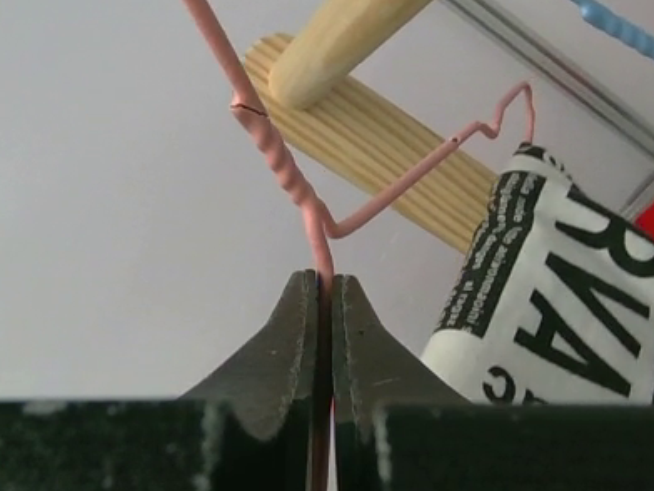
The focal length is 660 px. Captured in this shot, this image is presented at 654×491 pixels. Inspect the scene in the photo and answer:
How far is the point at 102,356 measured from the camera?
67.6cm

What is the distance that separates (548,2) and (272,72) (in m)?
0.62

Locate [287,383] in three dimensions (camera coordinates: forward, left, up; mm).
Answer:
(85, 5, -18)

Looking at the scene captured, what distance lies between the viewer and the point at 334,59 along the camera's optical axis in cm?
25.0

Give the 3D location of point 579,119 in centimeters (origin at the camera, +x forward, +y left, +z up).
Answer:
(90.7, -35.5, 18.0)

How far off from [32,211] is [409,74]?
0.47 meters

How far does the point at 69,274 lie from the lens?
2.205 feet

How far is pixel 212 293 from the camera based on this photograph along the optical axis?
0.71 m

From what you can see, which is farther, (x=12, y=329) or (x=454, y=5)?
(x=454, y=5)

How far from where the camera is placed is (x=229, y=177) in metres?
0.72

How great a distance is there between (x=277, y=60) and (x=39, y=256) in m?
0.46

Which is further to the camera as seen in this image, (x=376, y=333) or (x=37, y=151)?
(x=37, y=151)

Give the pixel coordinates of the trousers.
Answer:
(609, 296)

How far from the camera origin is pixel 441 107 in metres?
0.84

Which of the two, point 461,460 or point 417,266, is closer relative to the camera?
point 461,460

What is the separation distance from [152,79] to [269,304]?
279 millimetres

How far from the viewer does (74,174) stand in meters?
0.68

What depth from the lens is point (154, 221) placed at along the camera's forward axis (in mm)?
697
